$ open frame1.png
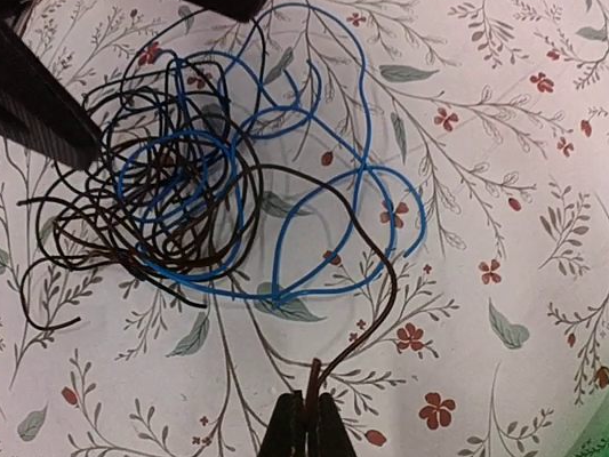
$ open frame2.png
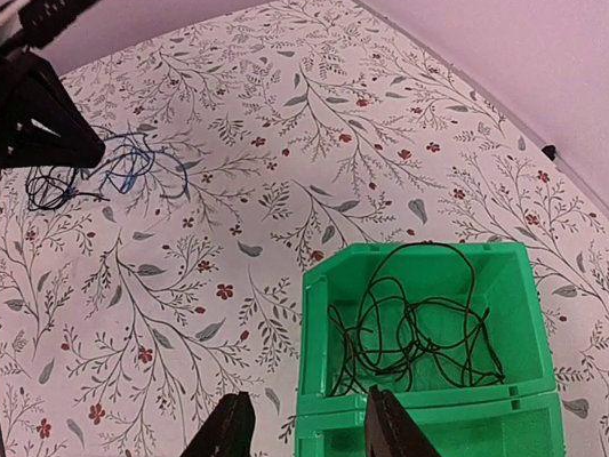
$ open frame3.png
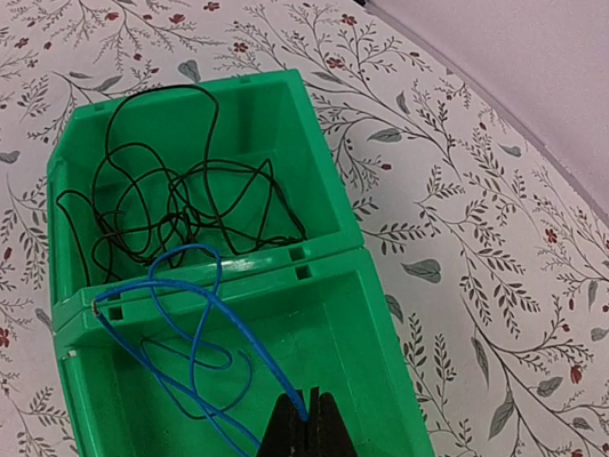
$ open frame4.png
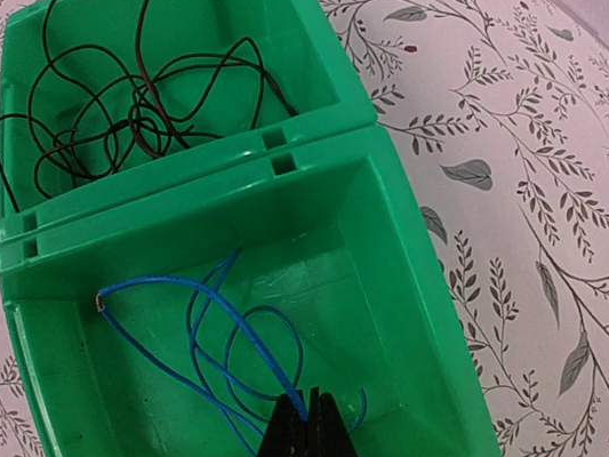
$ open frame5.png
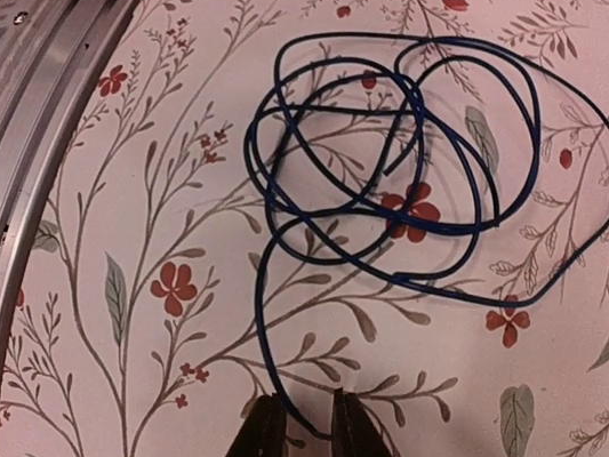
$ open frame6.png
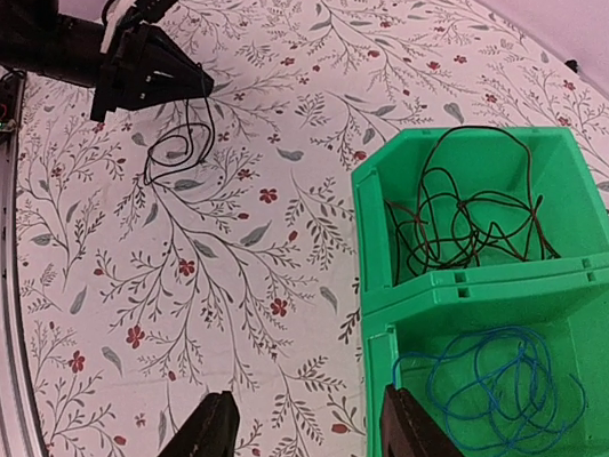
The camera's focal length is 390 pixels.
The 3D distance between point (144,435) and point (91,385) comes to 6.4 cm.
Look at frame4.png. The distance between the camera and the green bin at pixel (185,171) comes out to 11.5 cm.
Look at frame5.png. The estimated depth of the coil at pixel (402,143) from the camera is 12.3 cm.
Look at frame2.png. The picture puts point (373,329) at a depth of 32.4 cm.
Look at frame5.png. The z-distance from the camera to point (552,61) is 12.8 cm.
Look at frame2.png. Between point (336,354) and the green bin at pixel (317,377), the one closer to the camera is the green bin at pixel (317,377).
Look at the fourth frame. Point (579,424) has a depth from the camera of 17.1 cm.
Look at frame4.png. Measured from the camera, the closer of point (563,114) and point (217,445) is point (217,445).
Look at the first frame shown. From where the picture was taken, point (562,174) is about 18.2 cm away.
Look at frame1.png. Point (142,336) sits 16.7 cm from the camera.
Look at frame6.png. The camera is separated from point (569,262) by 20.1 cm.
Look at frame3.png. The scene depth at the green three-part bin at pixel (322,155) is 20.6 cm.
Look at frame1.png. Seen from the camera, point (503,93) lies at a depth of 19.8 cm.
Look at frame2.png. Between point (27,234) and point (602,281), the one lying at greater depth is point (27,234).
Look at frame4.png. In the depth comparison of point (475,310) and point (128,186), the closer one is point (128,186).
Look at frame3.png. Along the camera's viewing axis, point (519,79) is 35.0 cm out.
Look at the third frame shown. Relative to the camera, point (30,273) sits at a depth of 23.0 cm.
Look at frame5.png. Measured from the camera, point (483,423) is 9.9 cm away.
